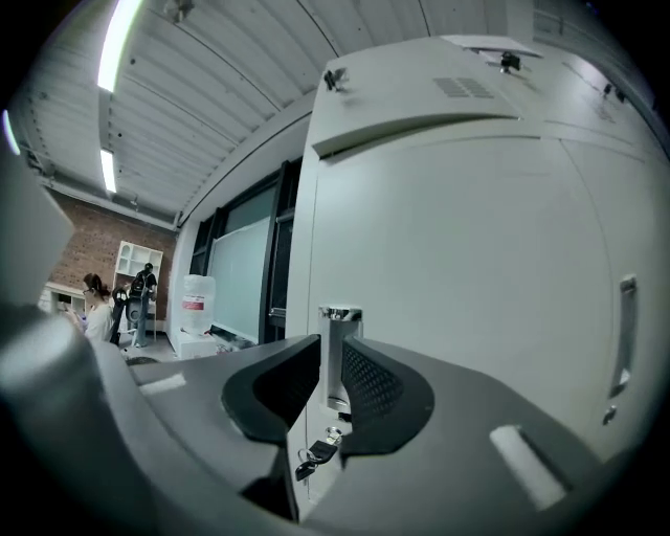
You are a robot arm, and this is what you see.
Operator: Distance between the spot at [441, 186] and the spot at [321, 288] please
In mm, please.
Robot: About 133 millimeters.
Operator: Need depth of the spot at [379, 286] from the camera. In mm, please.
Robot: About 117 millimeters.
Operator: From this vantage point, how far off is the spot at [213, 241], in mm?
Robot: About 2193 millimeters.
